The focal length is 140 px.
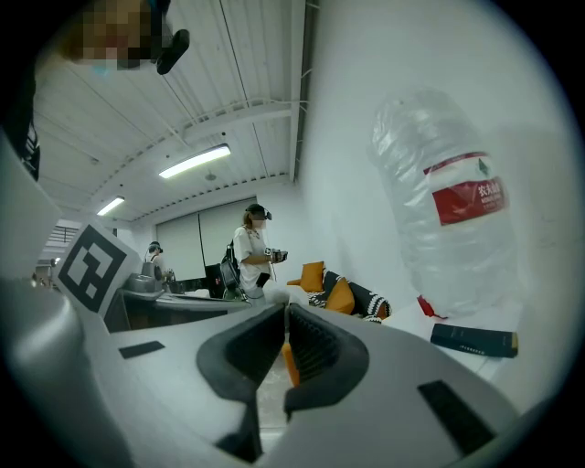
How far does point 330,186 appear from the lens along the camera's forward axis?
139.6cm

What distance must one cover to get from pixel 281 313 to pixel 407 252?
31.9 cm

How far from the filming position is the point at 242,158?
7.583ft

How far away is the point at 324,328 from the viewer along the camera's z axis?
0.070m

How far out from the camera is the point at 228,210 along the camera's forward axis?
10.765 feet

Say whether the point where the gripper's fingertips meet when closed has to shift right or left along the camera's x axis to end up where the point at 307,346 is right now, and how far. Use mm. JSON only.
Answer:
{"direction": "right", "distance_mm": 18}

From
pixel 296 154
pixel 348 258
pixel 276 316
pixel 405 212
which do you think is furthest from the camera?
pixel 296 154

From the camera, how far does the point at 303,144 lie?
1.993 meters

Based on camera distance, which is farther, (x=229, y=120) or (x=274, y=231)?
(x=274, y=231)

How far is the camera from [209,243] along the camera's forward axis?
3.214 metres

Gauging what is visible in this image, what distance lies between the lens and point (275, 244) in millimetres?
2999

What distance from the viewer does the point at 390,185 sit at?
264 millimetres

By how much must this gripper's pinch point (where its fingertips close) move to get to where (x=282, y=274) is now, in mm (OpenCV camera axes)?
(-175, 791, 2811)

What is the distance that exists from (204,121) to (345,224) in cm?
214.2

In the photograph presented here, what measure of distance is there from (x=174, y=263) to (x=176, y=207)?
5.074 ft

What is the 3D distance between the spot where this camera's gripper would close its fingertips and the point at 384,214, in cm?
79.1

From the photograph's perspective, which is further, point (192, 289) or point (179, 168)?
point (192, 289)

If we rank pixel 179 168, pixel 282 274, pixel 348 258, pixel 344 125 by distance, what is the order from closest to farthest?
1. pixel 344 125
2. pixel 348 258
3. pixel 179 168
4. pixel 282 274

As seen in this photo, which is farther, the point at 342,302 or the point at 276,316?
the point at 342,302

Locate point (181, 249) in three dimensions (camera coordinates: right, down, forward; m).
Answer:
(-2.986, 0.390, 3.178)

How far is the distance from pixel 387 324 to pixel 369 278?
73.5cm

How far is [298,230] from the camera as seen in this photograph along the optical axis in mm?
2991

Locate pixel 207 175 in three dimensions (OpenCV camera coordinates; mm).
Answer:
(-1399, -993, 1988)

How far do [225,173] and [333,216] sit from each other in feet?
7.974

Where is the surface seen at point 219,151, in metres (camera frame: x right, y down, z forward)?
(-0.945, -1.117, 1.545)

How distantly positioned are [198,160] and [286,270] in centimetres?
252.7

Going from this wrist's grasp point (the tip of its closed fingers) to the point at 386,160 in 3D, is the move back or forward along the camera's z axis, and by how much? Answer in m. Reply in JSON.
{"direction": "forward", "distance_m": 0.140}
